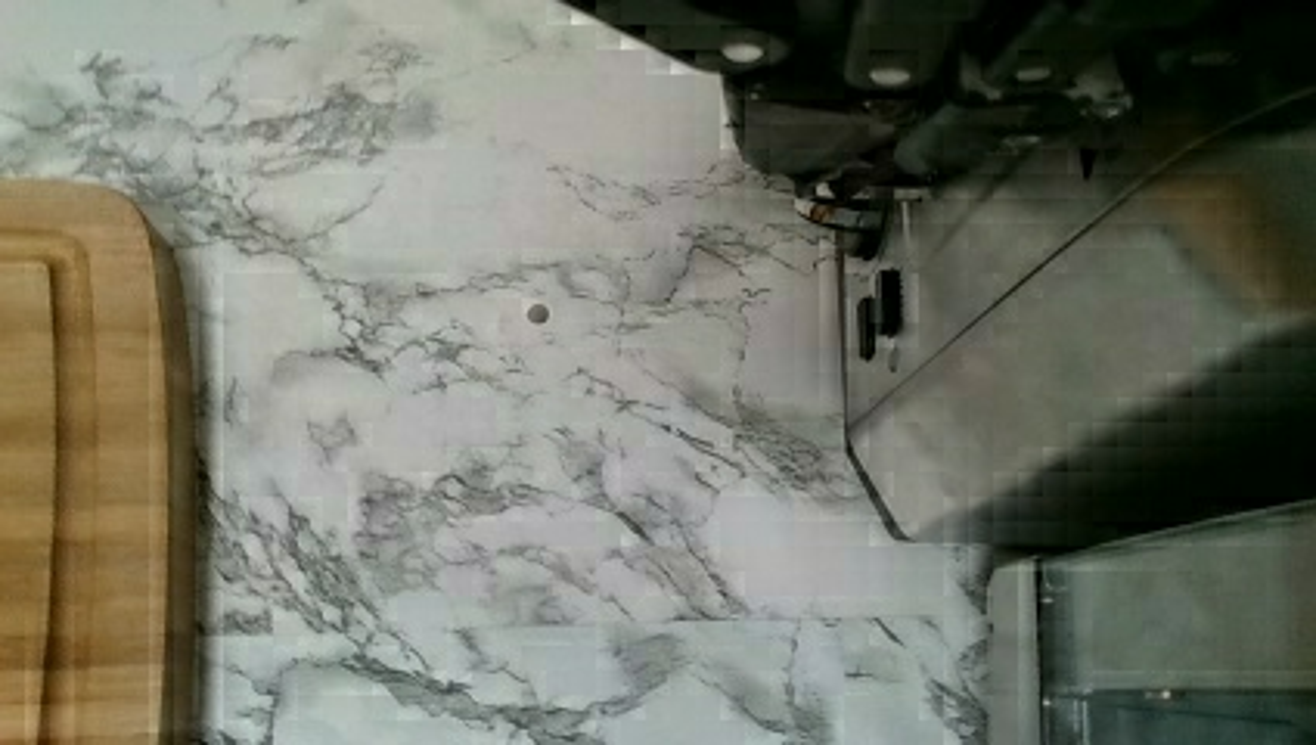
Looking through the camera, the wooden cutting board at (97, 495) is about 22.8 cm away.
